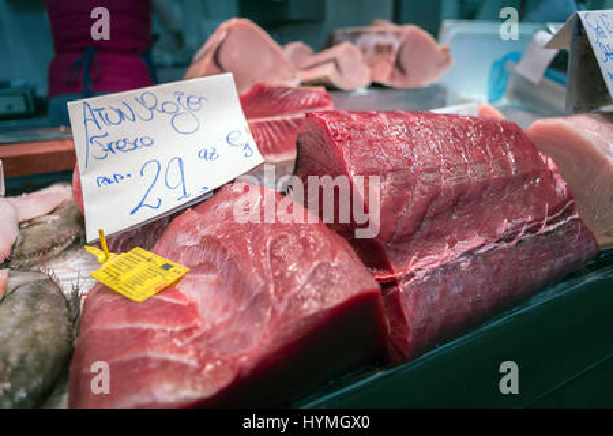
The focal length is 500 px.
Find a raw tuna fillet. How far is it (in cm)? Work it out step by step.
Position in the image: (233, 312)
Endpoints: (72, 364), (367, 271)
Size in pixels = √((367 − 72)² + (364 − 271)²) = 309 px
True size ≈ 23.9 cm
Depth = focal length × true size / size in pixels = 500 × 23.9 / 309 = 38.7 cm
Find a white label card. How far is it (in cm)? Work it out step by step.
Position in the image: (158, 149)
Endpoints: (82, 181), (243, 113)
Size in pixels = √((243 − 82)² + (181 − 113)²) = 175 px
True size ≈ 18.2 cm
Depth = focal length × true size / size in pixels = 500 × 18.2 / 175 = 52.0 cm
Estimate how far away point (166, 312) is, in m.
0.40
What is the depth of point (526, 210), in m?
0.52
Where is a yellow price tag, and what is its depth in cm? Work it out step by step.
Position in the image: (135, 271)
Endpoints: (86, 248), (180, 278)
Size in pixels = √((180 − 86)² + (278 − 248)²) = 99 px
True size ≈ 8.7 cm
Depth = focal length × true size / size in pixels = 500 × 8.7 / 99 = 43.9 cm
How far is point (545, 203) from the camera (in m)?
0.54
